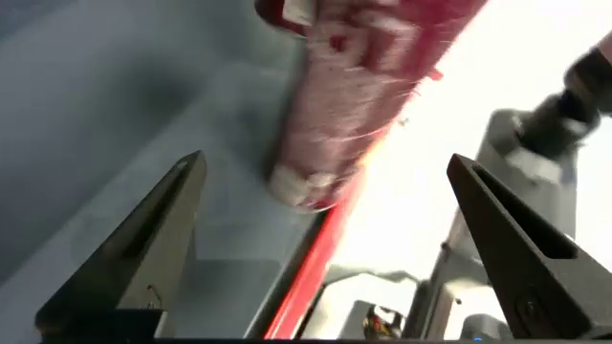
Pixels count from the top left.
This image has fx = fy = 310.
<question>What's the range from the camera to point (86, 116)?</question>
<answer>23.9 cm</answer>
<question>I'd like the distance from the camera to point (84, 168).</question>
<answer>22.1 cm</answer>
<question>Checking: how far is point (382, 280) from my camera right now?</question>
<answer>104.0 cm</answer>
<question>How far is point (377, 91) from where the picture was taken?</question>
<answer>13.2 cm</answer>
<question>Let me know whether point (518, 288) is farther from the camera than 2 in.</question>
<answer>yep</answer>
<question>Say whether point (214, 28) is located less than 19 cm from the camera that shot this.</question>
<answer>nope</answer>
